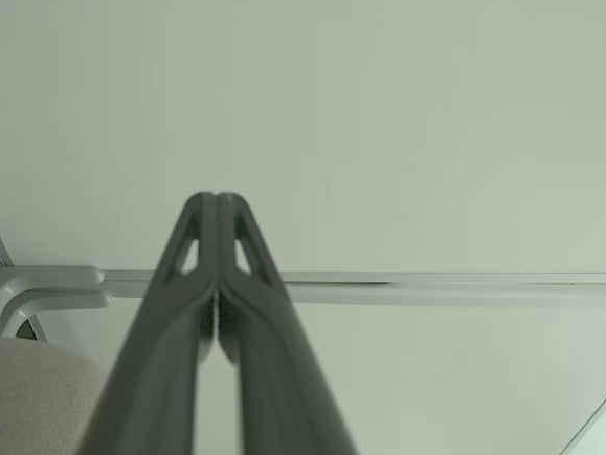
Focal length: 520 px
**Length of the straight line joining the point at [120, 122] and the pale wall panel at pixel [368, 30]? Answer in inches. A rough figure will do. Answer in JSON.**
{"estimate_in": 12}

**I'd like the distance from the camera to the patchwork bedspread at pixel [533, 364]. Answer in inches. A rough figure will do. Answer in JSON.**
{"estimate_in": null}

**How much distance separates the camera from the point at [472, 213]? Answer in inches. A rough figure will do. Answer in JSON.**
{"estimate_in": 30}

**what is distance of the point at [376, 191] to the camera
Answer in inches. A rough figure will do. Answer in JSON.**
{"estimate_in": 29}

